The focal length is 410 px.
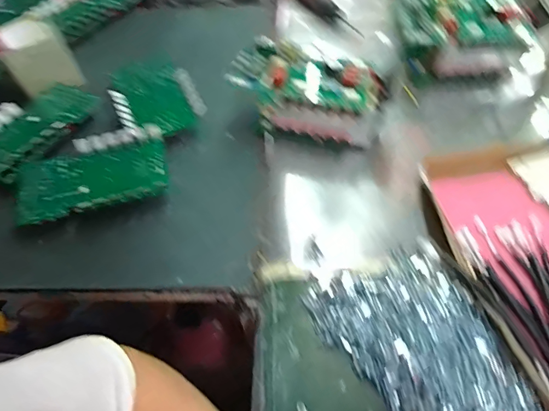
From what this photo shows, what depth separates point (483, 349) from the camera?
45.7 cm

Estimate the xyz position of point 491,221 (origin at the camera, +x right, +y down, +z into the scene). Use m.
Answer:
(0.312, 0.022, 0.579)

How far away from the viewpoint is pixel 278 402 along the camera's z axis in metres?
0.494

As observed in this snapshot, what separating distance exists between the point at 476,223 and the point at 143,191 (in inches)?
19.65

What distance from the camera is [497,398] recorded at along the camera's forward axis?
42.7 cm

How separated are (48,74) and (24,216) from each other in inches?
18.05

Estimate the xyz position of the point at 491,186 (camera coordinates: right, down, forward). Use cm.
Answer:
(33.0, -2.9, 61.1)

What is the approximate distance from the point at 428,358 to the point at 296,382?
0.160m

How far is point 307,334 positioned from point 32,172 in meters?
0.537

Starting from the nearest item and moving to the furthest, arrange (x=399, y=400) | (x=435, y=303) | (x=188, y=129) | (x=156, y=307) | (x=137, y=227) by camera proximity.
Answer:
(x=399, y=400)
(x=435, y=303)
(x=137, y=227)
(x=188, y=129)
(x=156, y=307)

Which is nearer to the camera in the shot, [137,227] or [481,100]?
[137,227]

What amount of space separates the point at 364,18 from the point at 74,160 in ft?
2.164

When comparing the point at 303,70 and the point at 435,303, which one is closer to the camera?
the point at 435,303

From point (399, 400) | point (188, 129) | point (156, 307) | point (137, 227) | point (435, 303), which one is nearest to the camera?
point (399, 400)

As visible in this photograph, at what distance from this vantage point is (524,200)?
1.973 feet

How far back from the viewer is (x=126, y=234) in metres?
0.645

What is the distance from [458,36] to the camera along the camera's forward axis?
2.437 ft

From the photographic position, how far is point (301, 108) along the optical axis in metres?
0.681

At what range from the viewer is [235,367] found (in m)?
0.921

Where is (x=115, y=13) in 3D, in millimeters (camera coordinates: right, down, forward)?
(-400, -483, 1036)

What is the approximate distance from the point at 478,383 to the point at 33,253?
63.3 centimetres

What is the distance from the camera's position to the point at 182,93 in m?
0.796

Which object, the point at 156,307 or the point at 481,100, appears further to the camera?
the point at 156,307
